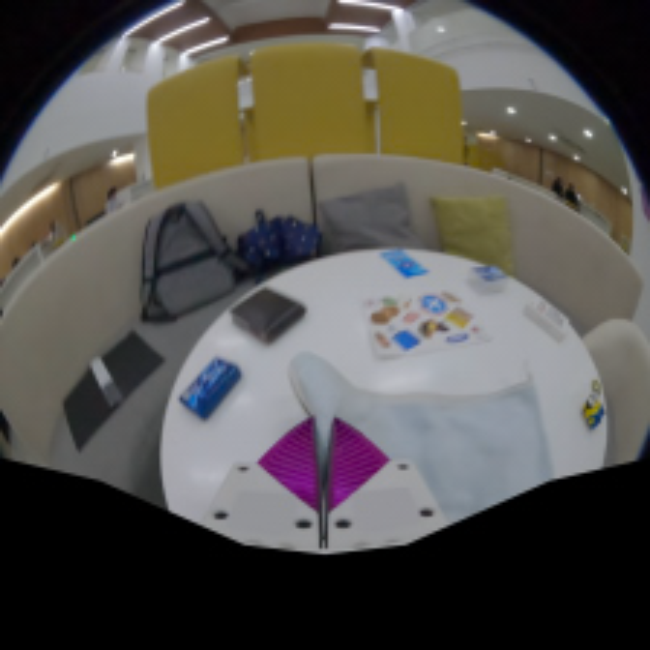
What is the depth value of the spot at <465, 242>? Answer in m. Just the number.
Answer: 0.995
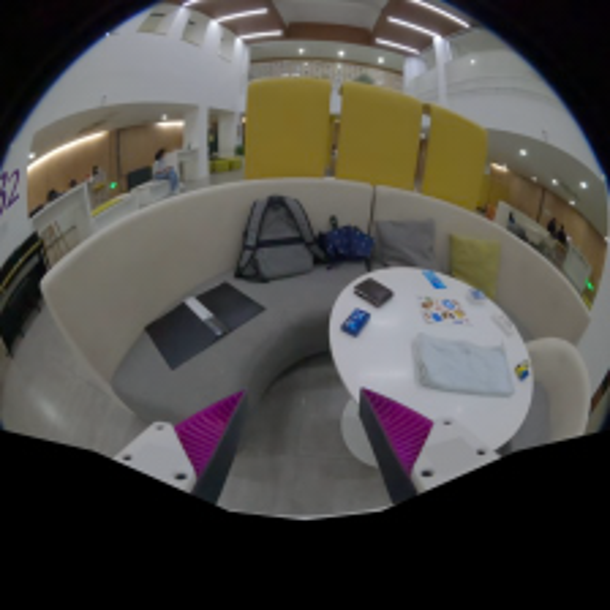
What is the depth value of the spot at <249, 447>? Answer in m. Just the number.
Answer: 0.984
